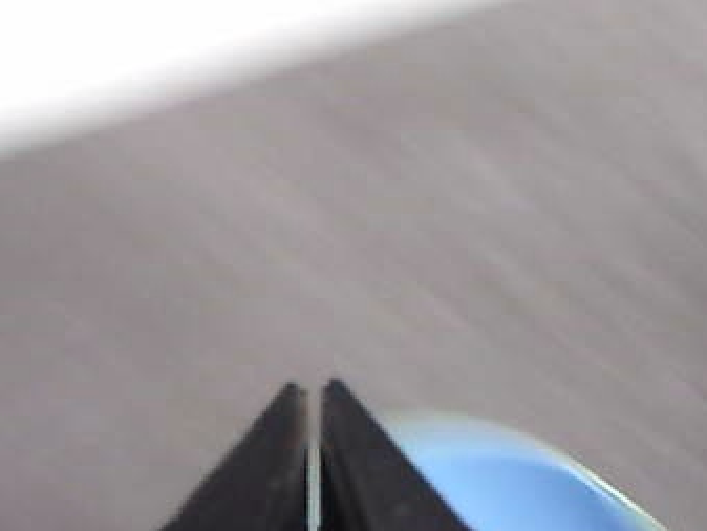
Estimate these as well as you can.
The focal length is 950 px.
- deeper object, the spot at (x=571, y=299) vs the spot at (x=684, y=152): the spot at (x=684, y=152)
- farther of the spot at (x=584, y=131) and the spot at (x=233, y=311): the spot at (x=584, y=131)
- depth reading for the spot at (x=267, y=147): 74.3 cm
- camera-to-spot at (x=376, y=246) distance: 65.7 cm
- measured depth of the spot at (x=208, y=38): 80.6 cm
